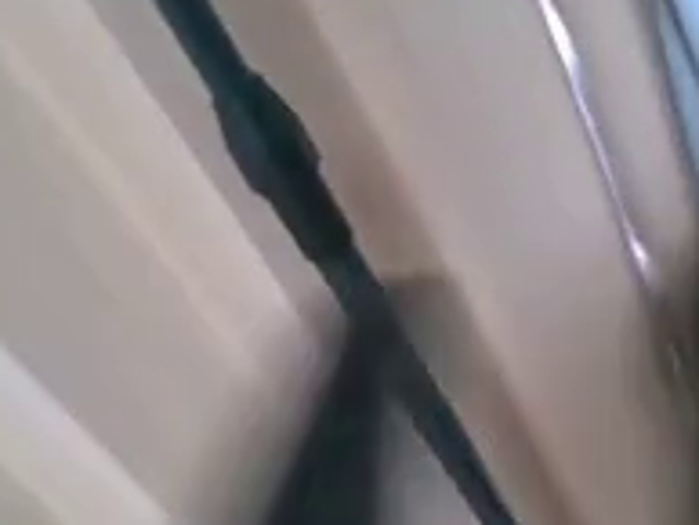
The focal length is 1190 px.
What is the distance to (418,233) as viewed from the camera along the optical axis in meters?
0.857

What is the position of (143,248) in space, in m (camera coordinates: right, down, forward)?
(-0.137, -0.009, 0.808)

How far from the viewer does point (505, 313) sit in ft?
2.960

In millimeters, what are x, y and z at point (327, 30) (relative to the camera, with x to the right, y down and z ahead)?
(-13, -141, 745)

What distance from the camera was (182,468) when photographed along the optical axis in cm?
89.4

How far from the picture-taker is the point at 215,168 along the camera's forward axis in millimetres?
720

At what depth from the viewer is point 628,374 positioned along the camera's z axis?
0.929 m

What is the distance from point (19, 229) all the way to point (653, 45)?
1.313ft

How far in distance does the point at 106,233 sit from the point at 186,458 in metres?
0.199

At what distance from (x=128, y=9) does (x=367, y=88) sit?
0.577ft

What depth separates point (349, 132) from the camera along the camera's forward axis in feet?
2.590

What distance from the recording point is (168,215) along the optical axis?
79.1 centimetres

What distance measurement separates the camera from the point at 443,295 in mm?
898

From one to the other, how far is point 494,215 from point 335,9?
0.188 meters

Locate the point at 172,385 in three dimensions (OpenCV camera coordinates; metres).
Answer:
(-0.128, 0.089, 0.863)

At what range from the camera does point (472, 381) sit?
3.154ft
